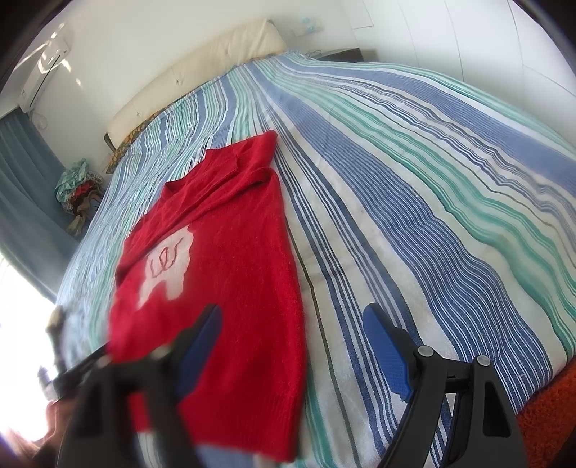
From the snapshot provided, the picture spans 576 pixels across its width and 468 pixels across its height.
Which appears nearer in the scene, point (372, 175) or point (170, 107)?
point (372, 175)

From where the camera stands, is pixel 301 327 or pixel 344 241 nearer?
pixel 301 327

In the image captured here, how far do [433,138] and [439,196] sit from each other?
8.9 centimetres

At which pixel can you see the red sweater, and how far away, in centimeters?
[230,259], 22.0 centimeters

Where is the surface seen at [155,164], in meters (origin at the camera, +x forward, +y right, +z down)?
(0.885, -0.659, -0.386)

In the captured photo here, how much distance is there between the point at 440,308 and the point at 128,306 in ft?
1.202

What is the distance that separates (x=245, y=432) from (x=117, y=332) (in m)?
0.250

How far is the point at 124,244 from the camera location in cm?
39.8

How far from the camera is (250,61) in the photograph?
1142 mm

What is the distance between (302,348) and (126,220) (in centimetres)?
62.2

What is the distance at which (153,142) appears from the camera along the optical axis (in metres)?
1.172

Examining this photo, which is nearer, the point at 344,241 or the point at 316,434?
the point at 316,434

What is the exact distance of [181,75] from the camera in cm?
111.5

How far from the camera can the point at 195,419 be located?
12.5 centimetres

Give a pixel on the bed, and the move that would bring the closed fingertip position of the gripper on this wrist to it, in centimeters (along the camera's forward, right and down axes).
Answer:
[414,187], offset (5.0, 11.4, -8.9)

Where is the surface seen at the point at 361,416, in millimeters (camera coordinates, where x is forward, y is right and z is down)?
(95, 41, 100)

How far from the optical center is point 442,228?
0.479 ft

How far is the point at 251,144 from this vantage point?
0.376m

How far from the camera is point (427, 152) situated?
0.187 metres
